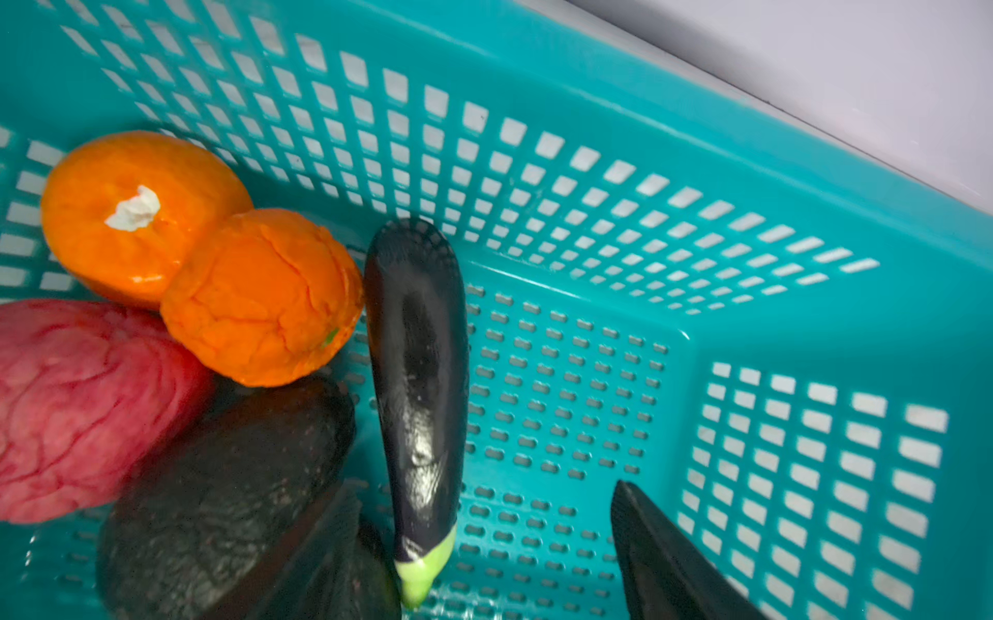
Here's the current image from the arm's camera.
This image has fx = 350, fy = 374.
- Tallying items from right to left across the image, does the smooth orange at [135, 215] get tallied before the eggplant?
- No.
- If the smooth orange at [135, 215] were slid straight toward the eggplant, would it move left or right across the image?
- Right.
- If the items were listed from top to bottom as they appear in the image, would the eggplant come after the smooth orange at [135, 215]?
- Yes.
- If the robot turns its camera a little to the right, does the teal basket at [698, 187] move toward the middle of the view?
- Yes.
